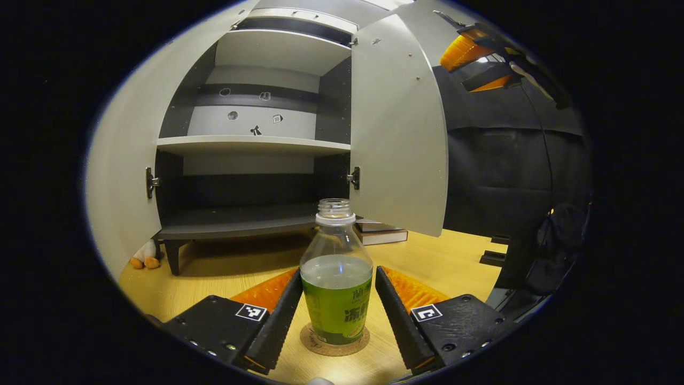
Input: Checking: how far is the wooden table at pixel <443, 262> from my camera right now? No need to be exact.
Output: Depth: 41 centimeters.
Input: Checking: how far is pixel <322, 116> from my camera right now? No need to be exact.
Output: Depth: 61 centimeters.
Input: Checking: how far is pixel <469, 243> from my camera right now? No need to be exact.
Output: Depth: 51 centimeters.
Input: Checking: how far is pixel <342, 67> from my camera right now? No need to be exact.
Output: Depth: 48 centimeters.
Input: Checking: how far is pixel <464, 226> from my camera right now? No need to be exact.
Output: Depth: 101 centimeters.
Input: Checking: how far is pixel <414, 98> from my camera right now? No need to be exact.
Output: Depth: 28 centimeters.
